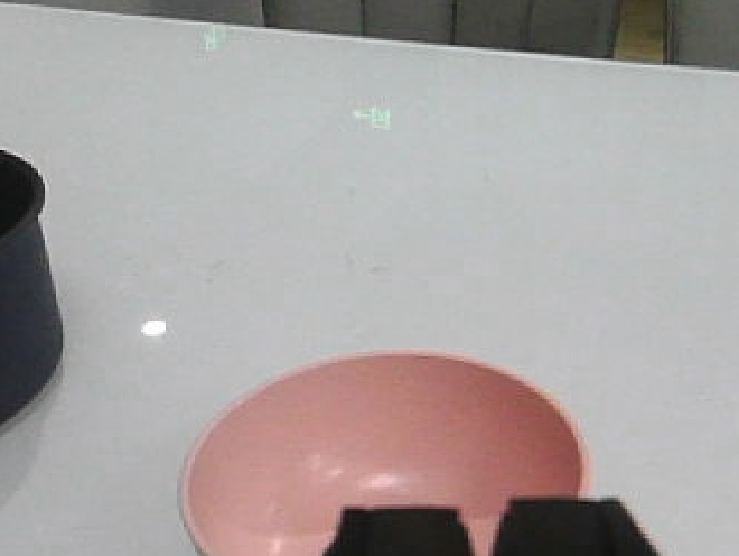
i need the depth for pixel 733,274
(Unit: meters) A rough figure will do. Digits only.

0.58

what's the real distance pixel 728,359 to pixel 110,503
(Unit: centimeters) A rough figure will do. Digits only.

29

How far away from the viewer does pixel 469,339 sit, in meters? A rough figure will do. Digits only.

0.54

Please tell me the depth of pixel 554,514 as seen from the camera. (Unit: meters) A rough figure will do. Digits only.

0.11

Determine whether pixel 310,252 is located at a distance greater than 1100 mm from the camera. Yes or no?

no

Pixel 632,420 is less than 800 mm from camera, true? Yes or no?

yes

